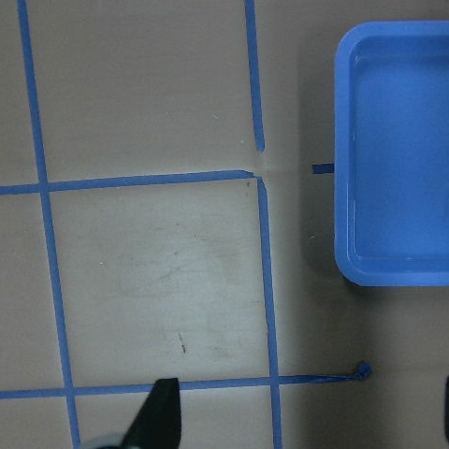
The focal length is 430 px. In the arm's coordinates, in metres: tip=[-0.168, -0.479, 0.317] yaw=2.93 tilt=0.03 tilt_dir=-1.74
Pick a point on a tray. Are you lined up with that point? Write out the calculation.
Tray: pixel (440, 100)
Going straight down, the gripper lands at: (295, 254)
Error right in the picture ≈ 0.156 m
Error up in the picture ≈ 0.163 m
Picture right, in the arm's axes = (cos(yaw), sin(yaw)) = (cos(2.93), sin(2.93)) = (-0.978, 0.210)
Picture up, in the arm's axes = (-sin(yaw), cos(yaw)) = (-0.210, -0.978)
Move = error right × picture right + error up × picture up = 0.156 × (-0.978, 0.210) + 0.163 × (-0.210, -0.978) = (-0.187, -0.127) m
Goal = tip + move = (-0.168, -0.479) + (-0.187, -0.127) = (-0.355, -0.606) m
Distance to move = √((-0.187)² + (-0.127)²) = 0.226 m
Lined up (within 0.02 m)? 0.226 ≥ 0.02, so no
